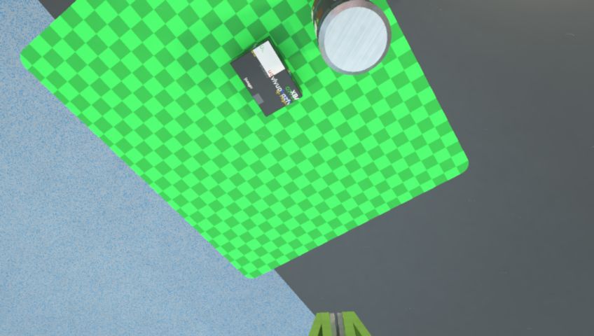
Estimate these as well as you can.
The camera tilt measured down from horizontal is 59 degrees.
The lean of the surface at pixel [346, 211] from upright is 90 degrees.
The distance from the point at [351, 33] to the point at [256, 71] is 15 cm.
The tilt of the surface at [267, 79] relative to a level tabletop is 0 degrees.
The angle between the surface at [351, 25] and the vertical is 90 degrees.
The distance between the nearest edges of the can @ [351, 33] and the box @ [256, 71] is 5 cm.
